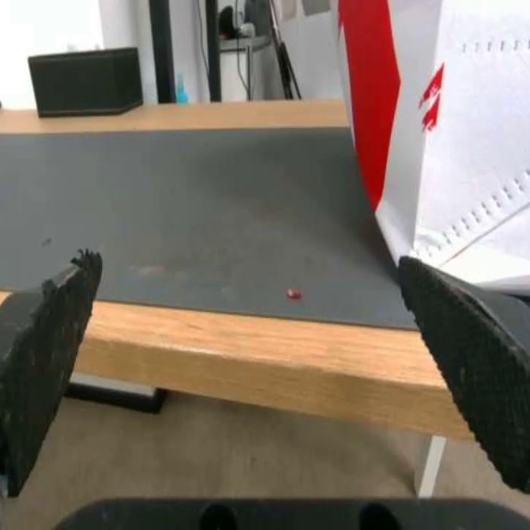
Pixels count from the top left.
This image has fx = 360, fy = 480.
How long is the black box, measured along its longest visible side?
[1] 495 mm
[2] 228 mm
2
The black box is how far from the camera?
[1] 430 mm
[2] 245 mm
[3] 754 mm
3
